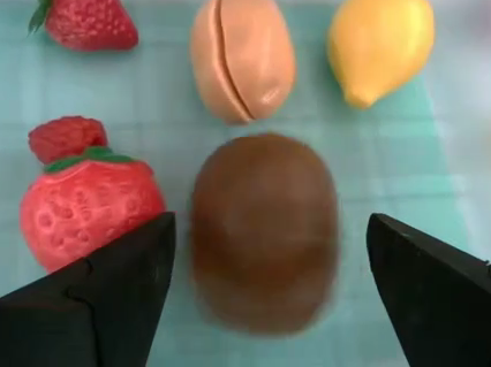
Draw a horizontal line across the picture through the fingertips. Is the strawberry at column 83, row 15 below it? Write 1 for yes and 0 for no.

0.

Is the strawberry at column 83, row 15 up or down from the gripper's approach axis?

For pointing at the strawberry at column 83, row 15, the required vertical shift in gripper coordinates is up.

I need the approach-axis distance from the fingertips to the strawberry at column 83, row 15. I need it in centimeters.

The approach depth from the fingertips to the strawberry at column 83, row 15 is about 5.1 cm.

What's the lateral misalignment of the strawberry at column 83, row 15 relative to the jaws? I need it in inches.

The arm's lateral step to align the jaws with the strawberry at column 83, row 15 is 2.6 in left.

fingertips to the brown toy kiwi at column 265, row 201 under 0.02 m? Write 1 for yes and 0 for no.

1

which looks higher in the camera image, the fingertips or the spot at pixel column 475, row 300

In the camera image, the fingertips appear higher than the spot at pixel column 475, row 300.

